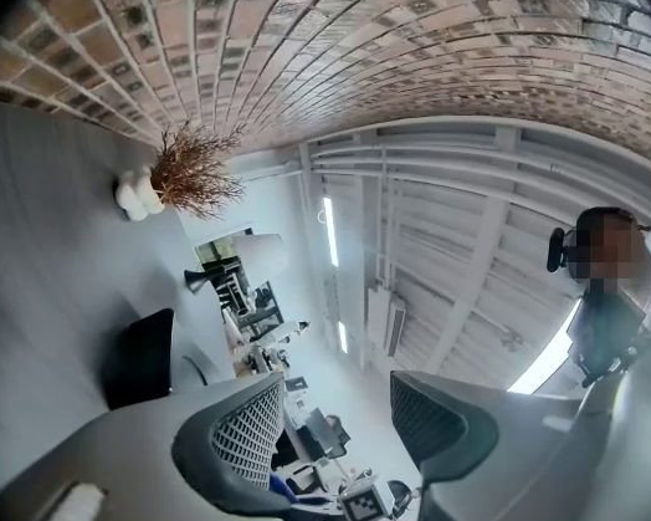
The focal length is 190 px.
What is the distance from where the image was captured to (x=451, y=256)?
1.921 m

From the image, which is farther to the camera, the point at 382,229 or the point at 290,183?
the point at 290,183

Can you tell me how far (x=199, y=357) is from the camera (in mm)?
249

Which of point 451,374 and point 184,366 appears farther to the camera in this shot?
point 451,374

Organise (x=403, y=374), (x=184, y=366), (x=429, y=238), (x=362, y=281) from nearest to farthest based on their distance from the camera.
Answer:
(x=403, y=374), (x=184, y=366), (x=429, y=238), (x=362, y=281)

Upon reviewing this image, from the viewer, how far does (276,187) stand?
3.506 m

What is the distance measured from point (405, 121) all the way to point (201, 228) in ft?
11.536

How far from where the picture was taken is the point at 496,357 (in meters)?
1.589

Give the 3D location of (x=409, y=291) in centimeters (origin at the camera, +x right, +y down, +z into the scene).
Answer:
(127.6, 46.5, 266.6)

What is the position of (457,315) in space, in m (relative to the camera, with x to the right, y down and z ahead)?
(1.591, 0.641, 1.898)

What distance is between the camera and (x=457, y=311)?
1.884m

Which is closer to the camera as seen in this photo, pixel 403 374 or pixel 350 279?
pixel 403 374

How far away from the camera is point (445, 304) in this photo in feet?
7.076

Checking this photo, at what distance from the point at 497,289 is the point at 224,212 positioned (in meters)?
4.219

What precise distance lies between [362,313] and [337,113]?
328.6 centimetres

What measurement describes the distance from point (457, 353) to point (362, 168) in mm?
2834

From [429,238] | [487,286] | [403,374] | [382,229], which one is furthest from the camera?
[382,229]

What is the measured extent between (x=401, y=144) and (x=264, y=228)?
2964mm

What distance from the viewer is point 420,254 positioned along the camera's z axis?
2309mm

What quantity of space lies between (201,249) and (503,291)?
4657mm

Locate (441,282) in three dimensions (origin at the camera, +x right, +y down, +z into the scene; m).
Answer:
(1.473, 0.269, 2.125)

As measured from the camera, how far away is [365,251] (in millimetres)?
2891

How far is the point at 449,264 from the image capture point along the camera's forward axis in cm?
197.4
